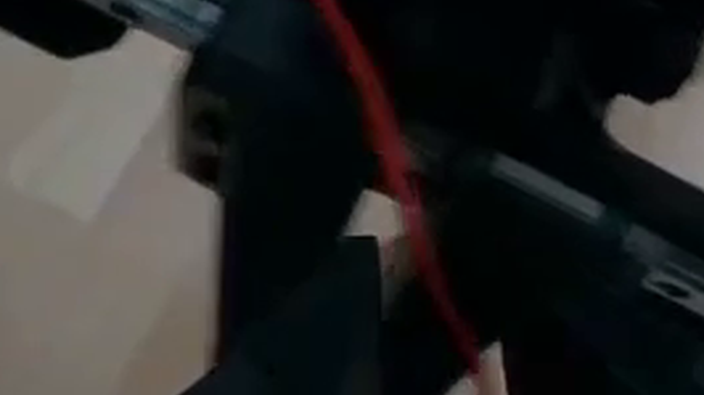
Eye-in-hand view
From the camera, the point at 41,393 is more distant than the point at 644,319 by 25 centimeters.
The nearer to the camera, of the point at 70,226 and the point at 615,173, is the point at 615,173.
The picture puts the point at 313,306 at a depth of 8 centimeters.
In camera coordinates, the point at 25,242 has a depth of 35 centimeters.
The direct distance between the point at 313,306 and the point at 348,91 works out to 4 centimeters.
